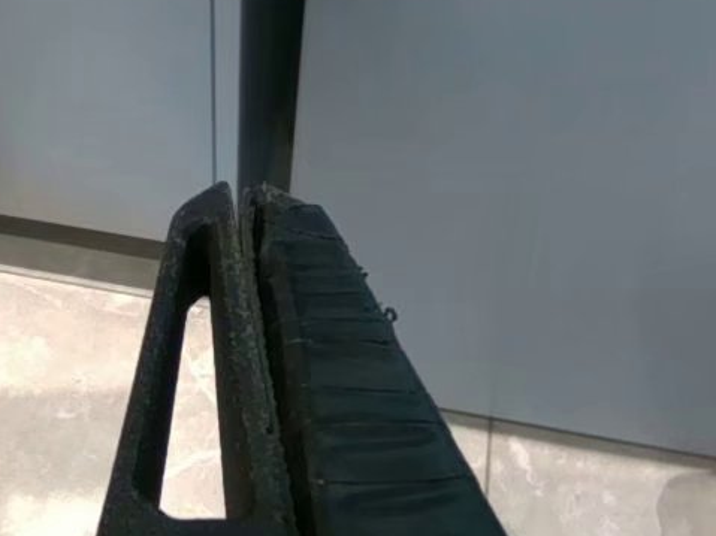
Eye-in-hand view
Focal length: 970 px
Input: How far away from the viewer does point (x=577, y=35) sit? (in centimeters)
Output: around 45.8cm
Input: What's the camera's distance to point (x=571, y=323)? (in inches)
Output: around 26.4in
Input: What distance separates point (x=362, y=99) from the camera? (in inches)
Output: around 20.4in
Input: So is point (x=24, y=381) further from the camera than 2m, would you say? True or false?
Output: false
